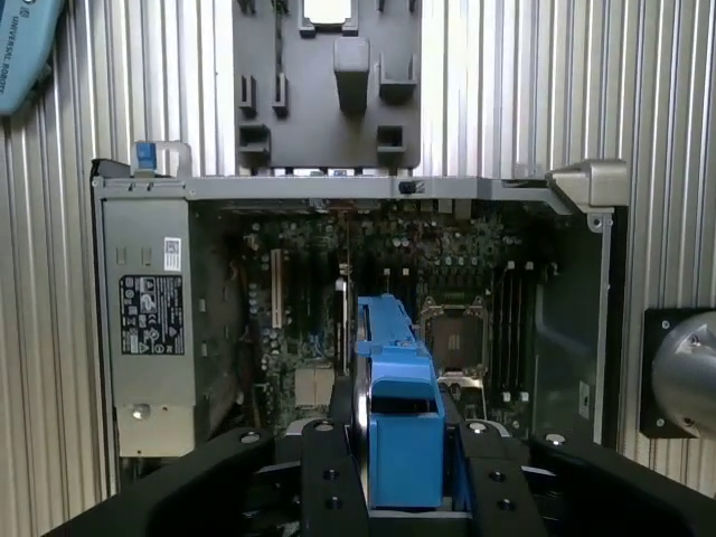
The surface at (83,109) has a depth from the camera of 49.2 centimetres.
Going straight from the surface at (85,275) to the surface at (666,17) covers 72.0 centimetres.
Relative to the camera, the surface at (85,275) sits at a depth of 51.0 centimetres.
The surface at (567,358) appears at a camera distance of 42.3 centimetres.
From the surface at (188,120) to the surface at (83,109) it is 11.9 centimetres.
The estimated depth of the surface at (129,73) from the camera is 49.1 centimetres.
Measured from the camera, the surface at (188,120) is 49.4 centimetres away.
The surface at (666,17) appears at a camera distance of 48.7 centimetres.
